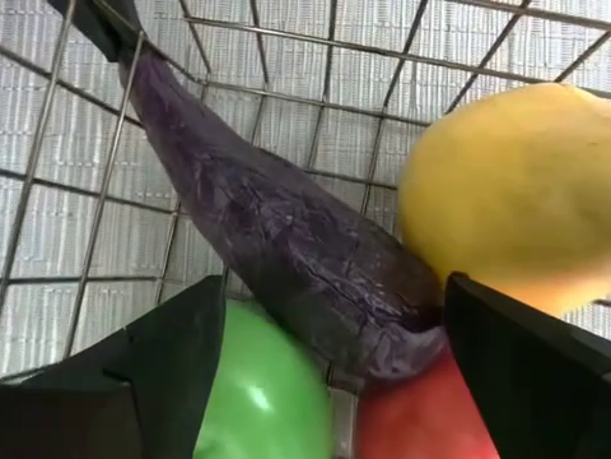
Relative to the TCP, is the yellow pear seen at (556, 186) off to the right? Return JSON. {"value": true}
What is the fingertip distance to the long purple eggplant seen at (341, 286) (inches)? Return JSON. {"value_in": 0.3}
